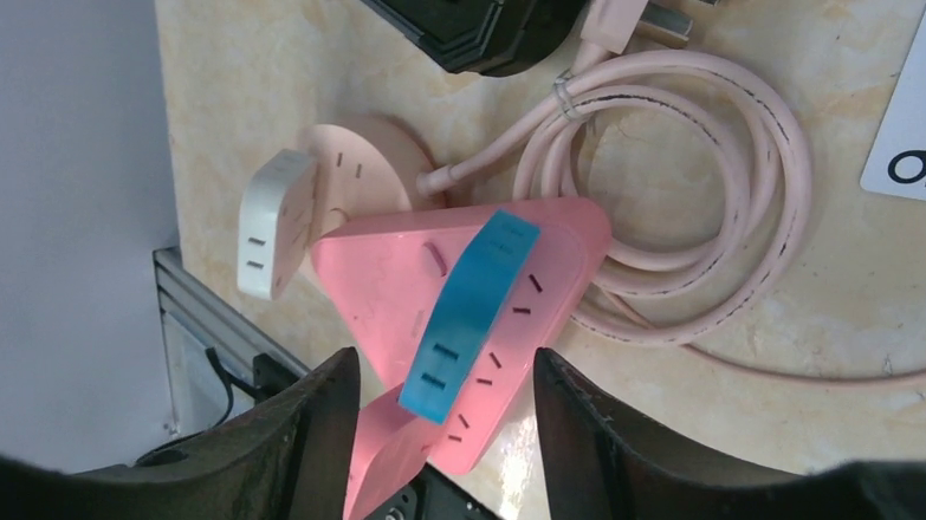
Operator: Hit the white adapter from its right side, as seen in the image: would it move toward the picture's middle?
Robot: no
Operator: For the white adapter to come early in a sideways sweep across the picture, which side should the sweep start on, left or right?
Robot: left
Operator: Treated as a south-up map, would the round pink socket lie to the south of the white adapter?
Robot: yes
